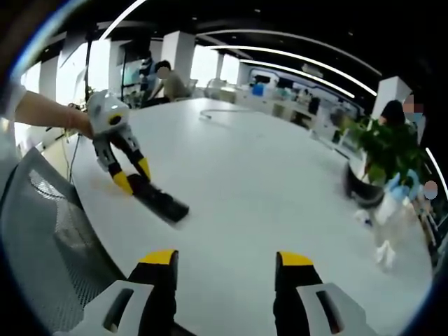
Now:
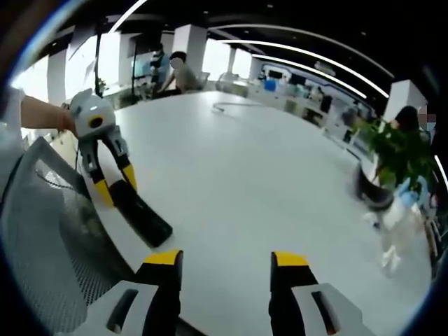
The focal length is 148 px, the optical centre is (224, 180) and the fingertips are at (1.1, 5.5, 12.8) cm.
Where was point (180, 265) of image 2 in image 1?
[175, 264]
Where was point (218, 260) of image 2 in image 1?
[213, 260]
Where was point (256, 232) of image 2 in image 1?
[249, 233]
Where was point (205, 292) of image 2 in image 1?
[201, 292]
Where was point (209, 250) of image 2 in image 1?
[203, 251]
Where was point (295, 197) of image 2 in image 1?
[284, 199]
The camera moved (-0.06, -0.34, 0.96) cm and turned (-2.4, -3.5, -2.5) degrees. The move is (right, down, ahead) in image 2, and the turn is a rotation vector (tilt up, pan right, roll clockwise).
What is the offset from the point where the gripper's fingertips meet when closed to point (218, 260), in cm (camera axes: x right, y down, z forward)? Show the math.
In image 1: (213, 260)
Lens distortion: too large to triangulate
Depth by eye ≈ 17.0 cm
Right of the camera ≈ -0.8 cm
Down from the camera ≈ 10.2 cm
Offset = (right, down, depth) − fingertips = (-0.8, 10.2, 17.0) − (1.1, 5.5, 12.8) = (-1.9, 4.7, 4.2) cm
Between the fingers? no
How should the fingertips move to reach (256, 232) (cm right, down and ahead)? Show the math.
In image 1: (249, 233)
Lens distortion: small
Without the rotation = (249, 233) rotated by (2.4, 3.5, 2.5) degrees = (256, 228)
Disparity in y = 228 − 232 = -4 px, too small to triangulate
Depth by eye ≈ 20.9 cm
Right of the camera ≈ 4.7 cm
Down from the camera ≈ 7.8 cm
Offset = (right, down, depth) − fingertips = (4.7, 7.8, 20.9) − (1.1, 5.5, 12.8) = (3.6, 2.3, 8.1) cm
Between the fingers? no
